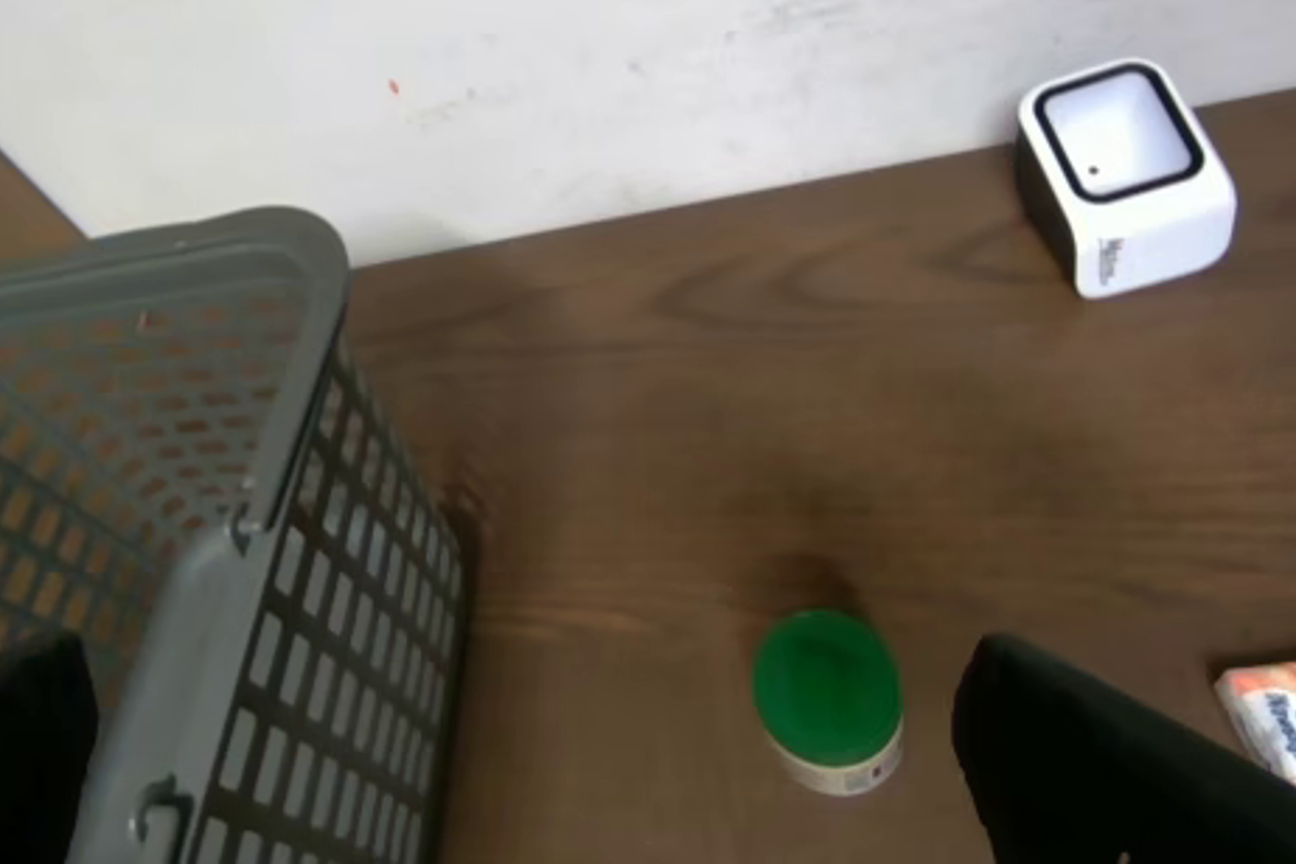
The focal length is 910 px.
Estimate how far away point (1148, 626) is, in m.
0.452
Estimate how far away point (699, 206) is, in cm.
72.5
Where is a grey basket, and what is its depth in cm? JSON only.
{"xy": [102, 461], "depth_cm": 57.8}
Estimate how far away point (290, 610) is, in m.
0.357
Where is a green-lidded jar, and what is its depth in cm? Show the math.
Pixel: (826, 669)
Opposite edges: (756, 702), (901, 702)
Size in pixels = 901 - 756 = 145 px
Physical size ≈ 6.4 cm
Depth = focal length * physical size / size in pixels = 910 * 6.4 / 145 = 40.2 cm
